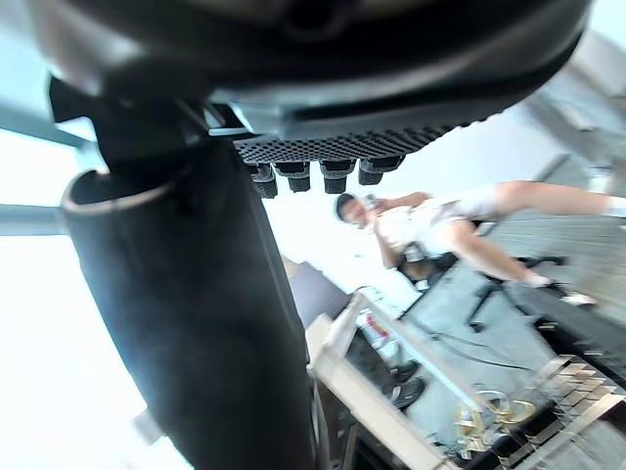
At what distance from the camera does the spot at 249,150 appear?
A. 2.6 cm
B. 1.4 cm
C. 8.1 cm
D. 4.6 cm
C
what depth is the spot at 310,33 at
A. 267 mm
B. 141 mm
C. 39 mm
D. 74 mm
C
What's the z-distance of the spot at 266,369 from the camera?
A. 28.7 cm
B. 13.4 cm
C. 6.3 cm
C
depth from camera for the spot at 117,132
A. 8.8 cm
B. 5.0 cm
B
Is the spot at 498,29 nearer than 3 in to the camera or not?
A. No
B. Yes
B
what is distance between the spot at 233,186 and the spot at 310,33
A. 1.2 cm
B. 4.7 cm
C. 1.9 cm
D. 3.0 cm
D
